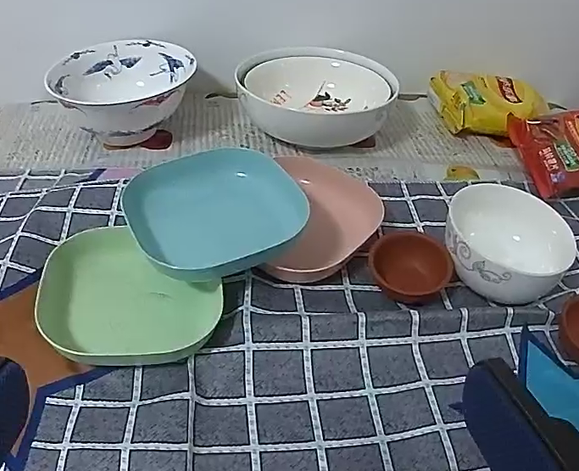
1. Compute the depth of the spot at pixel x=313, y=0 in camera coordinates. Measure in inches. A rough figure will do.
Around 25 inches
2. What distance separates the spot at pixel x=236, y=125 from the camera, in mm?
Around 640 millimeters
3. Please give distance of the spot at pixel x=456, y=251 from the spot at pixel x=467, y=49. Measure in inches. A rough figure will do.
Around 17 inches
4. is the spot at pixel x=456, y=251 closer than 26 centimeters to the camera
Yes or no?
No
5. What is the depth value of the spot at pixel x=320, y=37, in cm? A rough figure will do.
Around 68 centimeters
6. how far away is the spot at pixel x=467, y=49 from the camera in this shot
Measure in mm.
Around 715 millimeters
